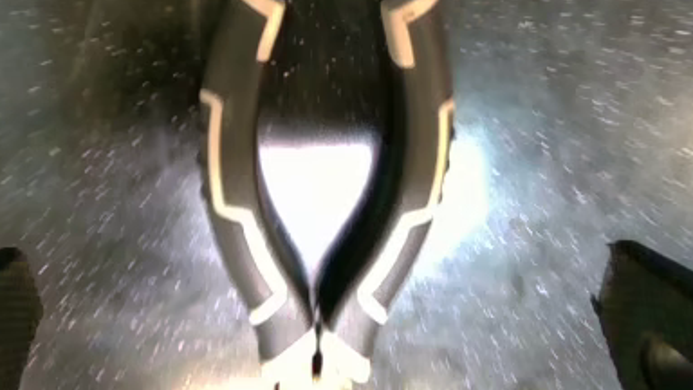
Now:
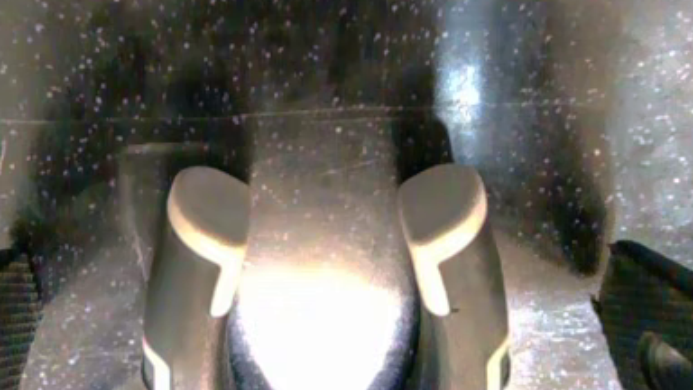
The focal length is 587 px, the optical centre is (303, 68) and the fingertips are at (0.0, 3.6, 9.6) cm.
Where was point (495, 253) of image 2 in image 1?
[443, 32]
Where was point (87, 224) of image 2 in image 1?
[163, 24]
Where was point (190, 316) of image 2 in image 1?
[242, 60]
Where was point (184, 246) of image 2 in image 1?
[243, 3]
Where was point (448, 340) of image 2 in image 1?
[413, 89]
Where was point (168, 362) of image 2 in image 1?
[222, 101]
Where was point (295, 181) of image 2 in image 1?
out of view
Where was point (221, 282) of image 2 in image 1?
[266, 31]
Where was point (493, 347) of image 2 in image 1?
[443, 100]
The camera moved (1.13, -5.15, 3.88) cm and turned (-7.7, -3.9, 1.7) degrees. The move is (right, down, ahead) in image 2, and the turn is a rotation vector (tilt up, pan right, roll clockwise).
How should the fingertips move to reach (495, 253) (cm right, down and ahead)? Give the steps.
Same point in image 1: (443, 32)
Lens distortion: small
Without the rotation = (443, 32) rotated by (7.7, 3.9, -1.7) degrees = (487, -55)
Shift in y = -55 - 253 = -308 px
Pixels from centre = -55 - 68 = -123 px
Depth = (focal length * move down - pixels from centre * move ahead) / shift = (587 * (-5.15) - (-123) * 3.88) / (-308) = (-3023.05 - (-477.24)) / (-308) = -2545.81 / (-308) = 8.3 cm
Right of the camera = (x - centre x) * depth / focal length = (495 - 303) * 8.3 / 587 = 2.7 cm
Down from the camera = (y - centre y) * depth / focal length = (253 - 68) * 8.3 / 587 = 2.6 cm
Offset = (right, down, depth) - fingertips = (2.7, 2.6, 8.3) - (0.0, 3.6, 9.6) = (2.7, -1.0, -1.3) cm
Is that point where the fingertips would close? maybe
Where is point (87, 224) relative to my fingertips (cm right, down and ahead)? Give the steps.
Same point in image 1: (163, 24)
Lens distortion: small
Without the rotation = (163, 24) rotated by (7.7, 3.9, -1.7) degrees = (200, -52)
Shift in y = -52 - 224 = -276 px
Pixels from centre = -52 - 68 = -120 px
Depth = (focal length * move down - pixels from centre * move ahead) / shift = (587 * (-5.15) - (-120) * 3.88) / (-276) = (-3023.05 - (-465.6)) / (-276) = -2557.45 / (-276) = 9.3 cm
Right of the camera = (x - centre x) * depth / focal length = (87 - 303) * 9.3 / 587 = -3.4 cm
Down from the camera = (y - centre y) * depth / focal length = (224 - 68) * 9.3 / 587 = 2.5 cm
Offset = (right, down, depth) - fingertips = (-3.4, 2.5, 9.3) - (0.0, 3.6, 9.6) = (-3.4, -1.1, -0.3) cm
Is that point where the fingertips would close? maybe
